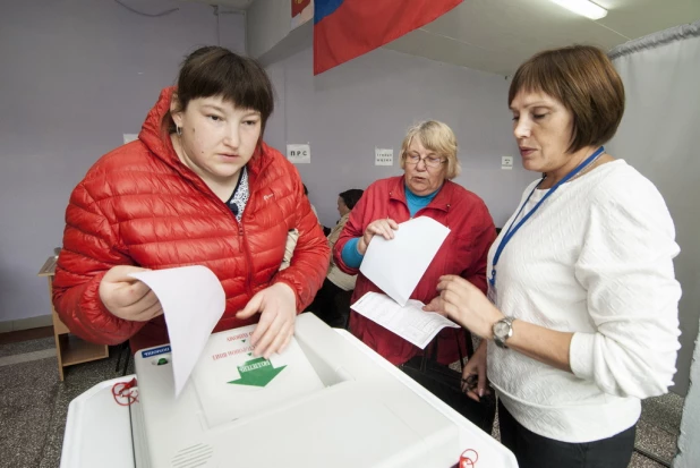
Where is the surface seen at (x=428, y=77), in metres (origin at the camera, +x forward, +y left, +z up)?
(4.22, -0.95, 1.89)

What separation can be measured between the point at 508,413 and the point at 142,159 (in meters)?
0.99

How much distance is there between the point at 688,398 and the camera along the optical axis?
1.27 m

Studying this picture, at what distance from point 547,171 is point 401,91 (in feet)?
11.9

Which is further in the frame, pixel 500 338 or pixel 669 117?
pixel 669 117

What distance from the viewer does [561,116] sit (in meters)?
0.68

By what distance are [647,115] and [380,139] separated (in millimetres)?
2658

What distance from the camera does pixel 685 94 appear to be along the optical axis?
1.47 m

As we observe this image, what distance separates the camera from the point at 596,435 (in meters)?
0.67

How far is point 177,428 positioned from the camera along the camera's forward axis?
0.43m

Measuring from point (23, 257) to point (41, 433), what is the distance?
1711 millimetres

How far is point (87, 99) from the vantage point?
2750 mm

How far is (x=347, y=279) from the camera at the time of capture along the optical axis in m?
2.52

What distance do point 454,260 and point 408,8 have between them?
0.98 meters

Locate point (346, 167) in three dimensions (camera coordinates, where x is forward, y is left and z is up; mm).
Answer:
(3807, 43, 728)

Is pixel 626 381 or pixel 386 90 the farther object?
pixel 386 90

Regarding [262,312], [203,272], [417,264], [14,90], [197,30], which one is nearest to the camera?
[203,272]

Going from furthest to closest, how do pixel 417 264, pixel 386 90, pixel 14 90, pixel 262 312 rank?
pixel 386 90, pixel 14 90, pixel 417 264, pixel 262 312

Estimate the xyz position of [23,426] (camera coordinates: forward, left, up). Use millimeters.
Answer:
(1769, 1653, -974)

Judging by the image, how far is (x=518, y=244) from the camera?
71cm

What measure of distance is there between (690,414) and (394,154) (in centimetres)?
336

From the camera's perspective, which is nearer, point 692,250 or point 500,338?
point 500,338

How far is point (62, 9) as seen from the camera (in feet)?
8.54
